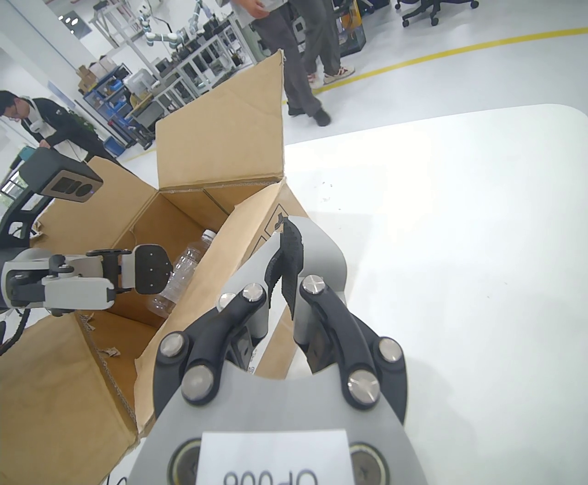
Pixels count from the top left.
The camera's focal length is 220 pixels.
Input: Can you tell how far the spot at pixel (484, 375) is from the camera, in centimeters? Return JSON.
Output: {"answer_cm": 18.1}
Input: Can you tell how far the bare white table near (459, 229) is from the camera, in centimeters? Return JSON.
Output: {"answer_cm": 26.0}
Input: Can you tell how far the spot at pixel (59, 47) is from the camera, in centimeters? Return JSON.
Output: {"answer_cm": 366.6}
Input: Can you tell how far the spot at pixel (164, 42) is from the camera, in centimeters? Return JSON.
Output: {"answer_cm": 396.7}
